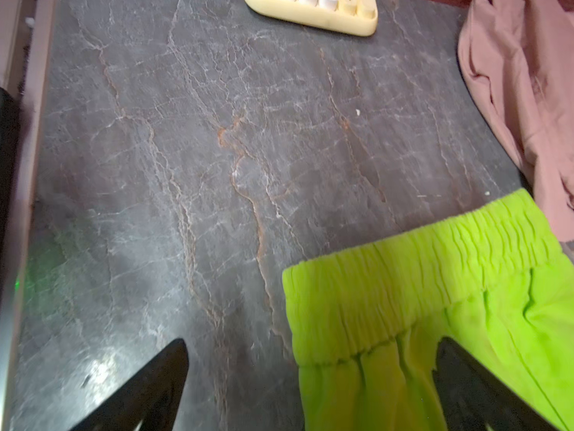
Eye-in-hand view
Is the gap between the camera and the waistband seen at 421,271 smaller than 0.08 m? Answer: no
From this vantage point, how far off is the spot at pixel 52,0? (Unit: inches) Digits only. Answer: 7
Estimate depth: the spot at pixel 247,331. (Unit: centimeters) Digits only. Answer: 16
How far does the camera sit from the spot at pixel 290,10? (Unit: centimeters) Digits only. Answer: 21
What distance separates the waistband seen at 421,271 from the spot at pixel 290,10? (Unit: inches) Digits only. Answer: 9
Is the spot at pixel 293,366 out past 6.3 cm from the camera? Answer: yes
